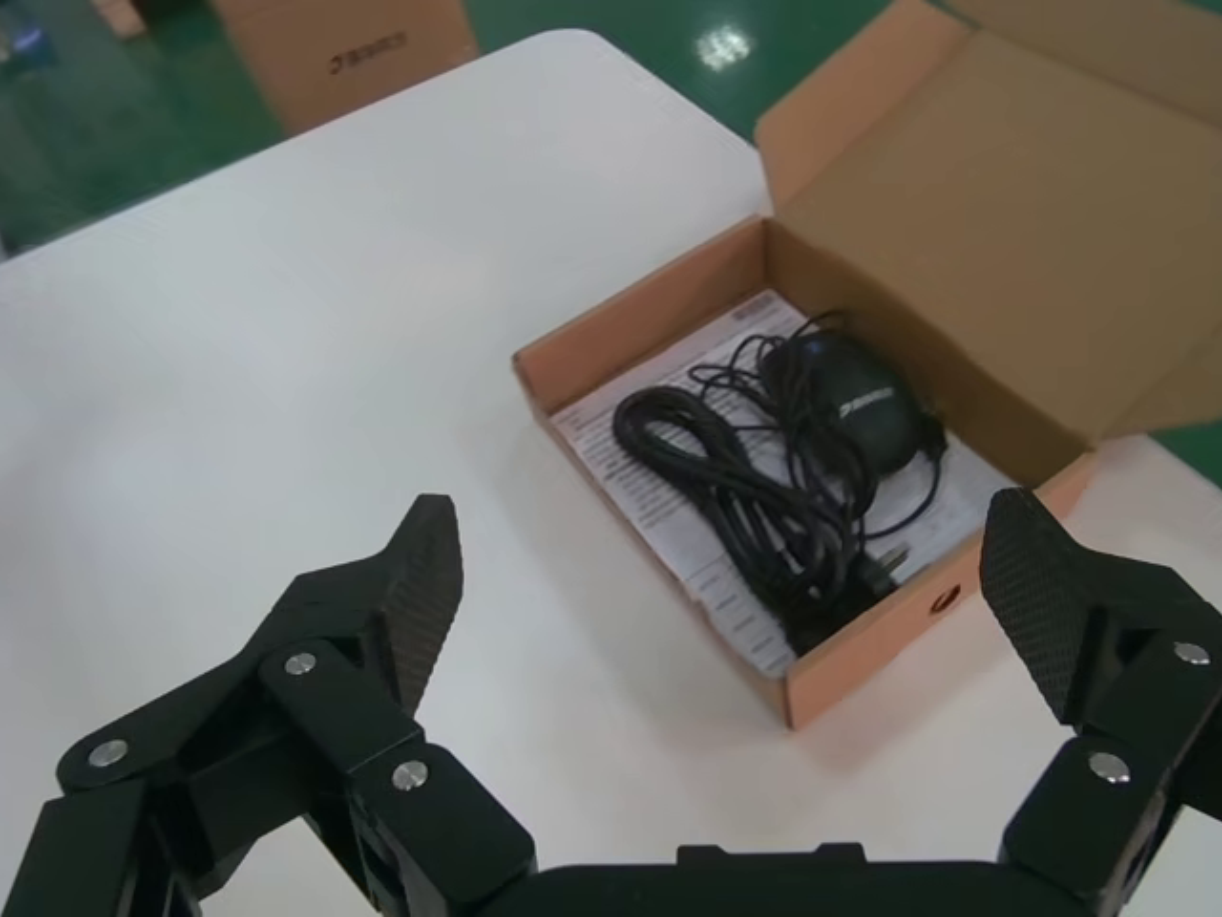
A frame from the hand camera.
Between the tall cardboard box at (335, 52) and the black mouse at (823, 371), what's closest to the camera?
It looks like the black mouse is nearer.
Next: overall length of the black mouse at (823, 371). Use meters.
Somewhere around 0.090 m.
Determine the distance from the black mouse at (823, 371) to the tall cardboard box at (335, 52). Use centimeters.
~88.1 cm
